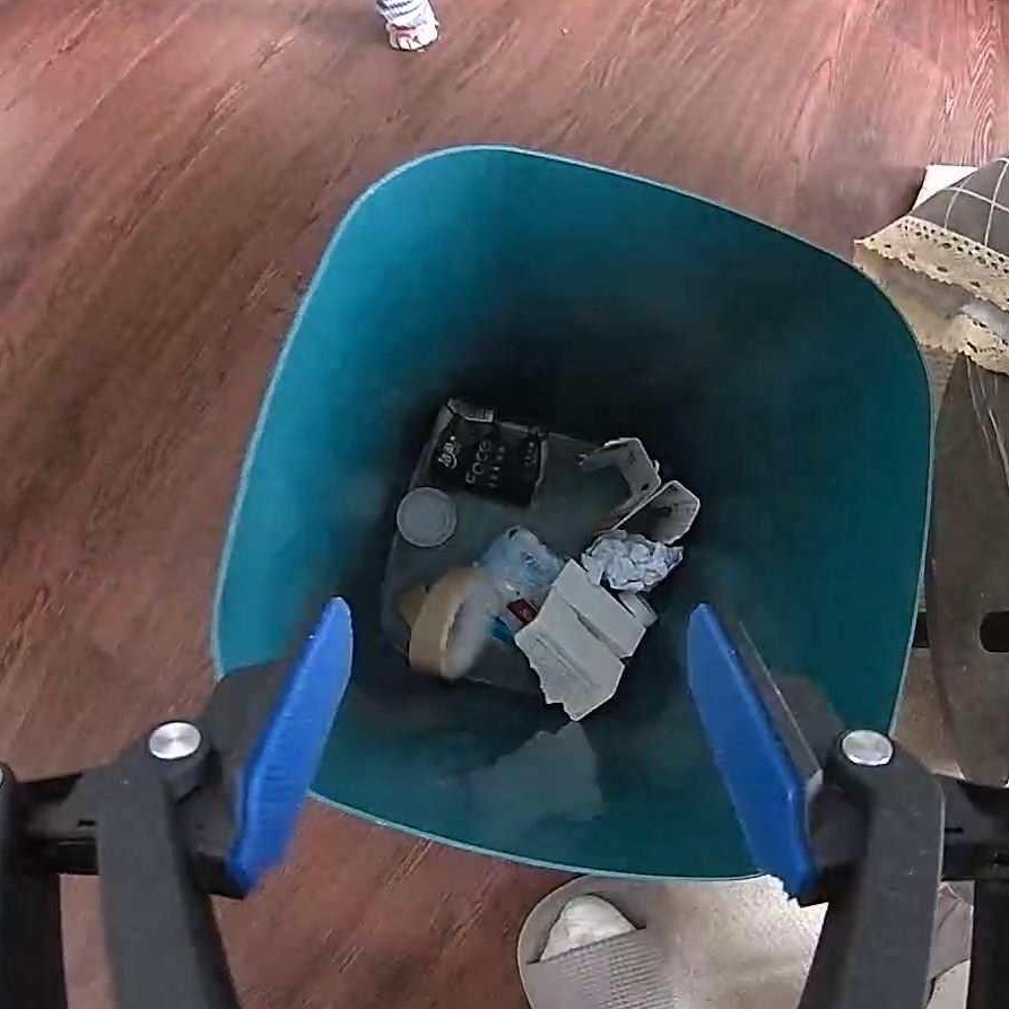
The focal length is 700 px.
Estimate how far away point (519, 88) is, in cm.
57.6
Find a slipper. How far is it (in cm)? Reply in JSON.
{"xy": [611, 1005], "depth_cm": 33.7}
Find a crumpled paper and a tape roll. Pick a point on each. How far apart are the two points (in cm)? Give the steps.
Crumpled paper: at (634, 560), depth ≈ 43.0 cm
Tape roll: at (448, 620), depth ≈ 42.1 cm
Gap in the image plane ≈ 12.3 cm
Depth gap = 43.0 - 42.1 = 0.9 cm
Straight-line distance = √(gap in the image plane² + depth gap²) = √(12.3² + 0.9²) = 12.3 cm
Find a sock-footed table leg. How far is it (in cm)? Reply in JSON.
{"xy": [397, 10], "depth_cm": 53.0}
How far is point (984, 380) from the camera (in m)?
0.398
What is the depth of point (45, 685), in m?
0.421
